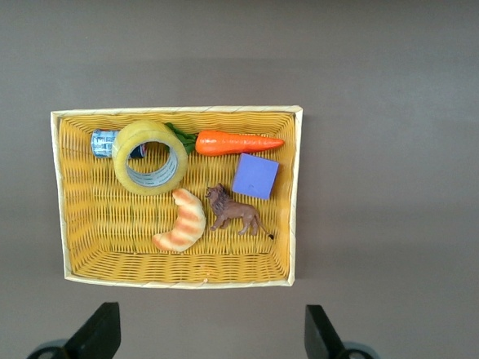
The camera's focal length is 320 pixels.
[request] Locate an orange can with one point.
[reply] There isn't an orange can in this view.
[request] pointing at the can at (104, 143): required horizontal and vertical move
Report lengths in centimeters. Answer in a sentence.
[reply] 19.5 cm left and 10.6 cm up should do it.
